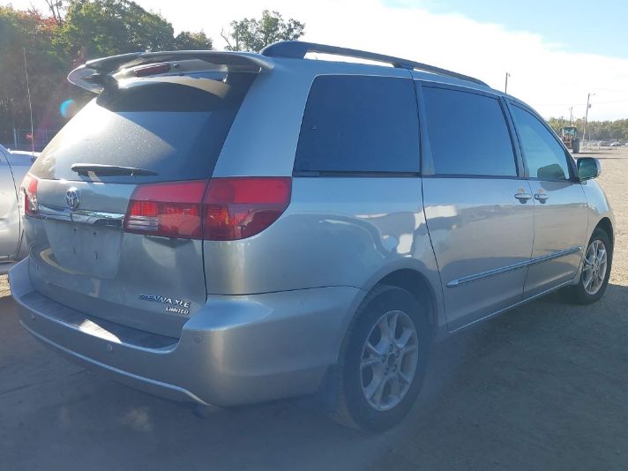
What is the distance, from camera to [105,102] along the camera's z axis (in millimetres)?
3298

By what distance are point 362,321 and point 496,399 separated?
1.29 meters

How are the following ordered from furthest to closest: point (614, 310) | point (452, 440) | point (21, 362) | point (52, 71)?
point (52, 71), point (614, 310), point (21, 362), point (452, 440)

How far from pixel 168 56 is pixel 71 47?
148 feet

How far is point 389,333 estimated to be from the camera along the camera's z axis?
320 cm

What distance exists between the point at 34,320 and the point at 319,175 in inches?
68.2

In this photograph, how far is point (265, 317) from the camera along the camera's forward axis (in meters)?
2.50

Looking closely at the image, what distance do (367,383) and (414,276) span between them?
654mm

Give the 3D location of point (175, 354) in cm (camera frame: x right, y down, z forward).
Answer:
(-59, 50, 250)

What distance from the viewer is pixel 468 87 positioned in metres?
4.07

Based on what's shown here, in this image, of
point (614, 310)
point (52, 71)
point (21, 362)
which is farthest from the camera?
point (52, 71)

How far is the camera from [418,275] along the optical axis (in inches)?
131

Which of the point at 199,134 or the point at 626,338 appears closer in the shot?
the point at 199,134

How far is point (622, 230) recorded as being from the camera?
10.3 meters

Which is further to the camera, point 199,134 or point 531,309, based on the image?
point 531,309

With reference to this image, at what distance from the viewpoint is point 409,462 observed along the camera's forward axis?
9.69 feet

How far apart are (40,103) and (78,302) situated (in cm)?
3751

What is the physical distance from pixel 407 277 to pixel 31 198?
7.00 ft

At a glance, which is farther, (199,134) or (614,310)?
(614,310)

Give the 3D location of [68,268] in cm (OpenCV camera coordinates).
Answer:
(-125, 17, 305)

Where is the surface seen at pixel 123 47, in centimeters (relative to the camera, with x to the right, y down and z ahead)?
(-1411, -1393, 4462)

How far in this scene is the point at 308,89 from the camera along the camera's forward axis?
9.46 ft

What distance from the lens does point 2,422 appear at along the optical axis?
335cm
